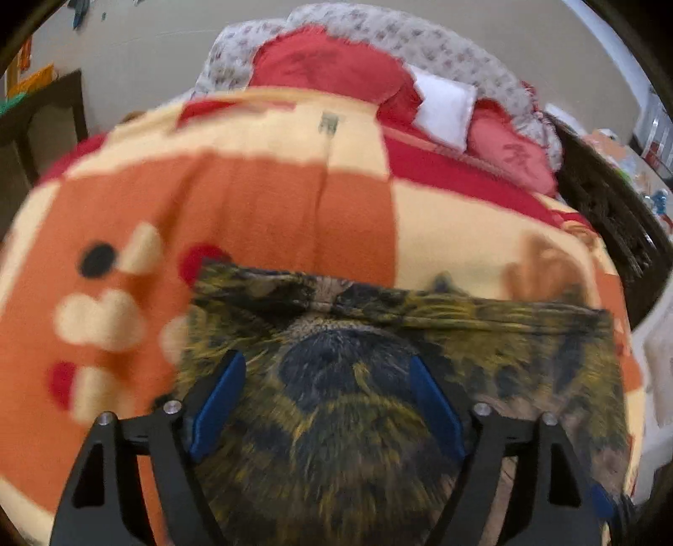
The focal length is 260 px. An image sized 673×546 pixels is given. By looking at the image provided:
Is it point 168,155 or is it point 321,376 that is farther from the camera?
point 168,155

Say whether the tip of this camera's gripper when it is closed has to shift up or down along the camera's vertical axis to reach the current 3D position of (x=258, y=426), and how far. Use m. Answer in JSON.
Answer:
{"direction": "down", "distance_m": 0.026}

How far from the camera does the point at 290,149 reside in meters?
0.171

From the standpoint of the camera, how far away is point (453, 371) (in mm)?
122

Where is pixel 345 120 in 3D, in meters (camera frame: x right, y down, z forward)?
(0.020, -0.170, 0.224)

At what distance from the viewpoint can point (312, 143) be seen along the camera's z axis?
180 mm

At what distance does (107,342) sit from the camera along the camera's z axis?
8.8 cm

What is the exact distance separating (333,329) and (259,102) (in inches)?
10.40

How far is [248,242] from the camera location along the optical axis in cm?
13.6

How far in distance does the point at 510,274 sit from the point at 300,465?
178 millimetres

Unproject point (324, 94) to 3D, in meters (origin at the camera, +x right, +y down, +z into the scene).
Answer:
(-0.002, -0.271, 0.290)

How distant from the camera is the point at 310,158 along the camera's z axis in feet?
0.557

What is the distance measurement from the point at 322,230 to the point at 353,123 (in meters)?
0.162

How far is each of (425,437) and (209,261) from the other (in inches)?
5.63

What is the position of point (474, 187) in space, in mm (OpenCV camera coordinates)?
(140, -94, 201)

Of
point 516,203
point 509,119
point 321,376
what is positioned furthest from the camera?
point 509,119

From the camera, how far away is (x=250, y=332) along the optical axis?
0.120 metres

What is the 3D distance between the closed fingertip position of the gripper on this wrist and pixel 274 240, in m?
0.067

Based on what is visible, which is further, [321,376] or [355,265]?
[355,265]

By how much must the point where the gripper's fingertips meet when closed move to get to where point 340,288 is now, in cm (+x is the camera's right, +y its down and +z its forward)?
(0.8, -3.4, 0.2)

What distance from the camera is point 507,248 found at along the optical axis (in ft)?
0.518

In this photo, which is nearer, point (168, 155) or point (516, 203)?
point (168, 155)

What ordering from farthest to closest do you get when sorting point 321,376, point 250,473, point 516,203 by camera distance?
point 516,203 > point 321,376 > point 250,473

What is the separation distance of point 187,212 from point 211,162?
1.80 inches

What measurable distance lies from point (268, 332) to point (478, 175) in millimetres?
266

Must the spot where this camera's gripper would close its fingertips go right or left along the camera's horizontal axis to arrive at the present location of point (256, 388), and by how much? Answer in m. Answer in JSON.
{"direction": "left", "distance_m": 0.031}

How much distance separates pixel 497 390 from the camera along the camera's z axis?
0.396ft
